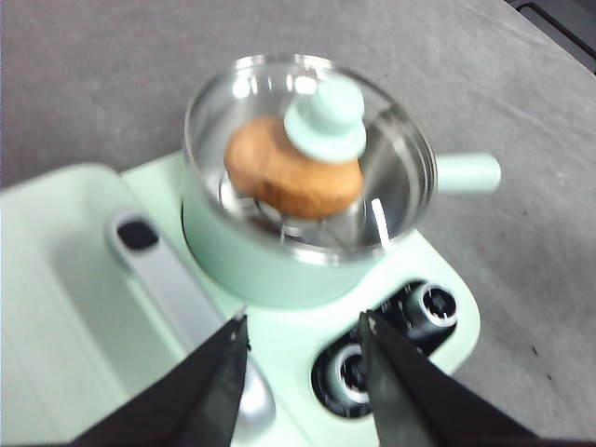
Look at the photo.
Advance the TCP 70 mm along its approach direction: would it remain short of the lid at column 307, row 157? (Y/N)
Y
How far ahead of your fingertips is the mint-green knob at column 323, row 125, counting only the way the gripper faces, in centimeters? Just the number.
13.0
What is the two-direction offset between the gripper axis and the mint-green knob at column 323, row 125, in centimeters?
right 0.9; up 4.1
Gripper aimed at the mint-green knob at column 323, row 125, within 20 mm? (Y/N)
N
